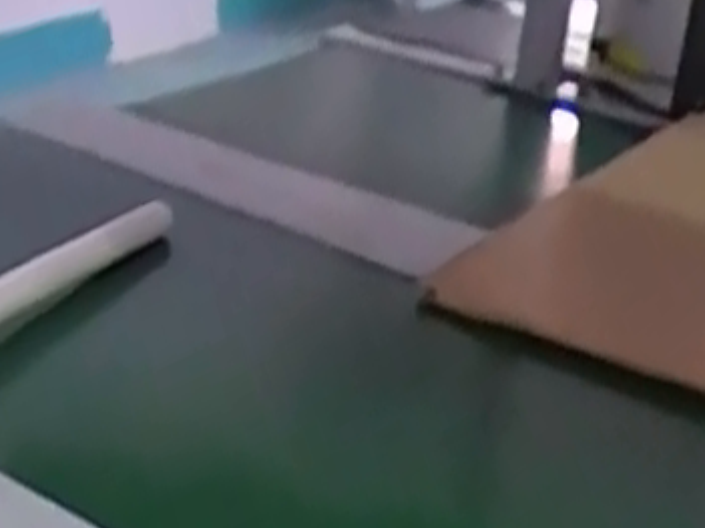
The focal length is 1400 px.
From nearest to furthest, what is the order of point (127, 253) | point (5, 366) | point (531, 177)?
point (5, 366) < point (127, 253) < point (531, 177)

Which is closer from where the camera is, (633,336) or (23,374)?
(23,374)

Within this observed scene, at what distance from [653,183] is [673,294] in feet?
0.61

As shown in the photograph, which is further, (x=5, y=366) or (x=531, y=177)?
(x=531, y=177)

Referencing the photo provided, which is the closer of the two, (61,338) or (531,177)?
(61,338)

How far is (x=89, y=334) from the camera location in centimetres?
78.8

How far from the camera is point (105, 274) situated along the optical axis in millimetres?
805

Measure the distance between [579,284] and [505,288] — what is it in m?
0.06

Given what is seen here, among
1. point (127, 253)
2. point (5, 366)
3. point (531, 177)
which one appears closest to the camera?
point (5, 366)

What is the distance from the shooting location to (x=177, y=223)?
848 millimetres

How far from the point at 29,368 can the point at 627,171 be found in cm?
50.4

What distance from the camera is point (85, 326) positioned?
78.2cm

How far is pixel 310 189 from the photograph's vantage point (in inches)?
50.68

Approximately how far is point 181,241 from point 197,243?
0.046ft

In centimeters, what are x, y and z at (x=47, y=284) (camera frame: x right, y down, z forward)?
(-16.6, 1.1, 75.4)

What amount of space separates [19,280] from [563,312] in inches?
12.84

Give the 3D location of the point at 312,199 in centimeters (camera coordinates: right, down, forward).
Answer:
(-3.7, -6.0, 129.8)

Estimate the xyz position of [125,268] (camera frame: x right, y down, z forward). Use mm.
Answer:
(-133, 2, 814)

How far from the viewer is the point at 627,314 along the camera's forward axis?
0.87 metres

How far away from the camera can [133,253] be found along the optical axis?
823mm

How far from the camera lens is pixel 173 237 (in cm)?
84.9

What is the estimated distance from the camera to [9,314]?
70.8 cm

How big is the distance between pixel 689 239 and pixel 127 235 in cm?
35.1
